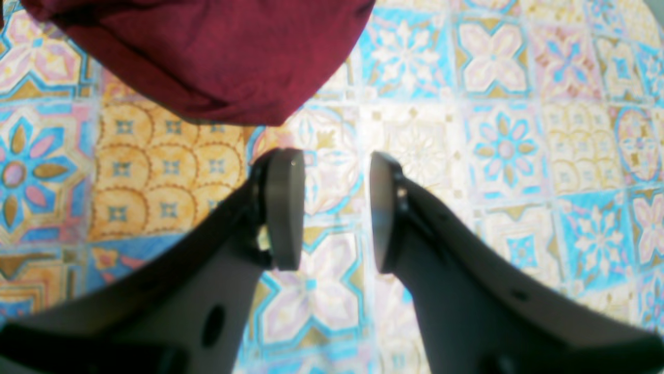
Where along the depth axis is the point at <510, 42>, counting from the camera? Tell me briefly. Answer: It's 27.1 cm away.
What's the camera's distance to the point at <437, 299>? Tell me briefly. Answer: It's roughly 7.4 cm from the lens.
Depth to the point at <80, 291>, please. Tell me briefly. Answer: It's 16.6 cm away.
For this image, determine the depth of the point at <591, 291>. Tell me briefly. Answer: I'd say 24.7 cm.
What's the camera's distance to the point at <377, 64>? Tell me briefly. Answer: Estimated at 23.4 cm.
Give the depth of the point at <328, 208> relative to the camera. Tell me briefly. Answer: 20.7 cm or so.
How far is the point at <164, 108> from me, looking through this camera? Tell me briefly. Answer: Close to 19.1 cm.
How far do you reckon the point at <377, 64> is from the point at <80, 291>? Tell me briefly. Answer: 25.6 cm
